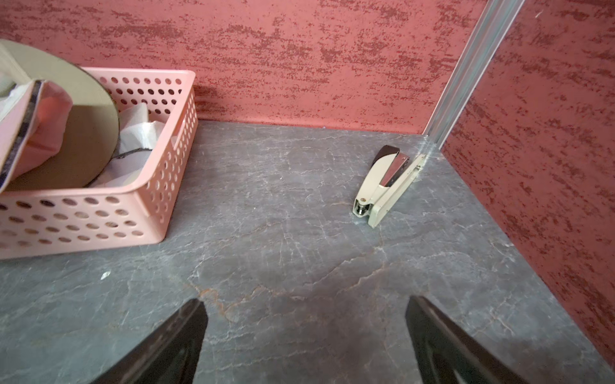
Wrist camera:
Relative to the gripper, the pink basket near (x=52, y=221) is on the left.
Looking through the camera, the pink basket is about 176mm away.
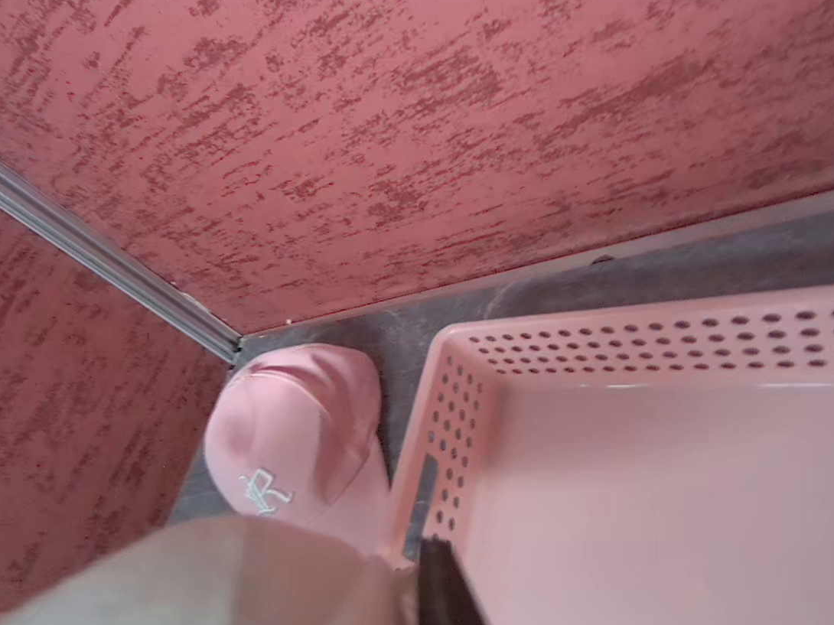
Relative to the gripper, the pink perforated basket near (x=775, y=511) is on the right.
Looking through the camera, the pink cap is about 454mm away.
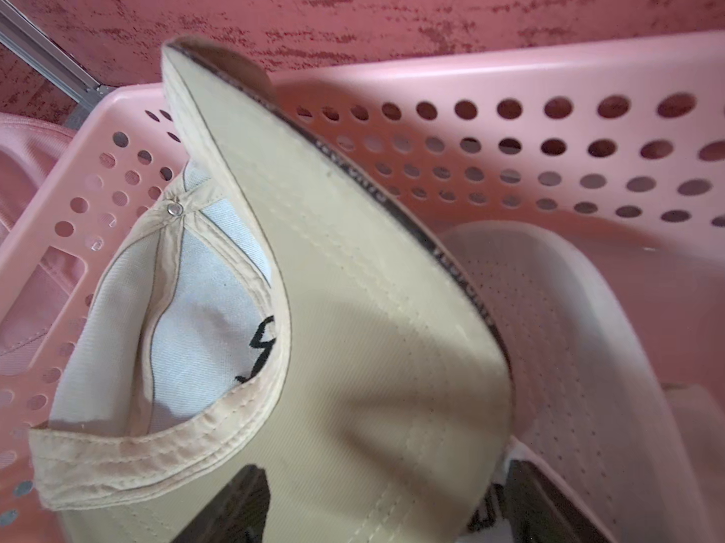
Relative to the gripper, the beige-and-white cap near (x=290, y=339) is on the left.
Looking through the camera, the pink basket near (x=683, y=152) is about 103mm away.
